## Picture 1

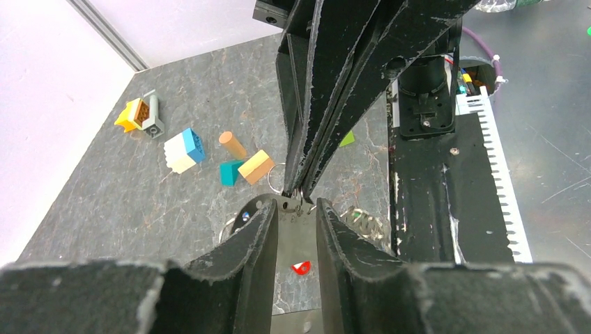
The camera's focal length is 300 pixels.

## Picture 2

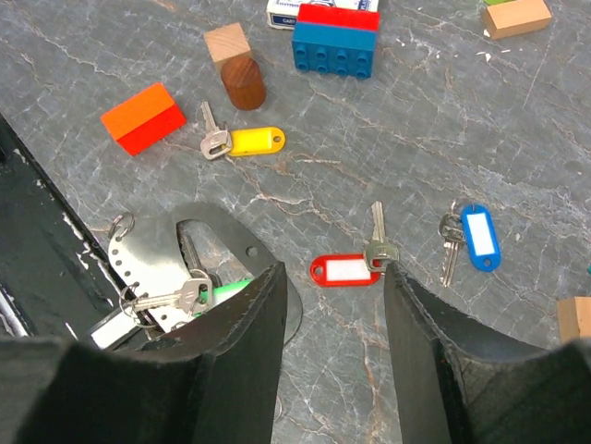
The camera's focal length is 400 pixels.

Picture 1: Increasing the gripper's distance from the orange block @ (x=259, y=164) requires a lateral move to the right.
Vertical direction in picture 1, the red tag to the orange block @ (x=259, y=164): up.
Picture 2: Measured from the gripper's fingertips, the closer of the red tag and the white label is the red tag.
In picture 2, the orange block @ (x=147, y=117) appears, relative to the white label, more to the left.
